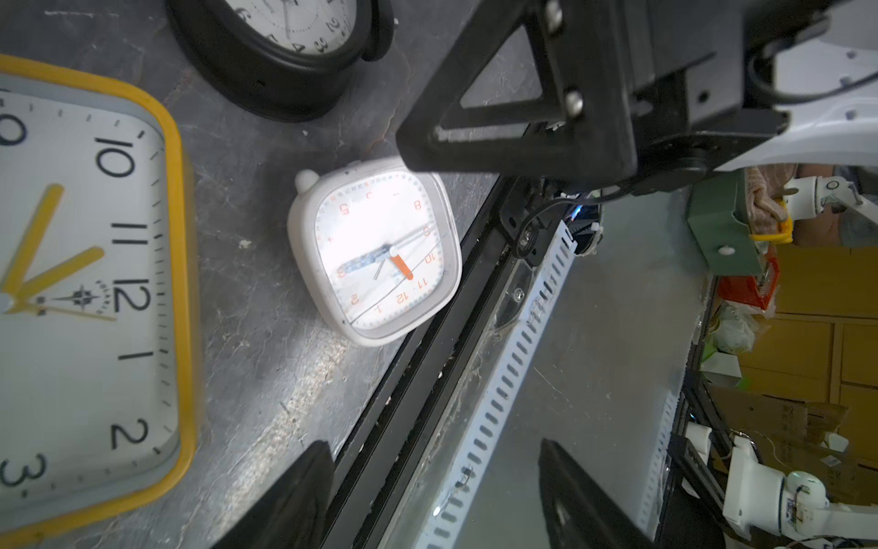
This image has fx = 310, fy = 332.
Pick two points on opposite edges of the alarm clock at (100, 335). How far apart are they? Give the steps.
True span ≈ 14.4 cm
Edge pixels: (100, 77), (100, 519)
Apparent span = 519 - 77 = 442 px
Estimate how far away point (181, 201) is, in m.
0.118
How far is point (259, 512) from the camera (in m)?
0.065
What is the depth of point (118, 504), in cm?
10.9
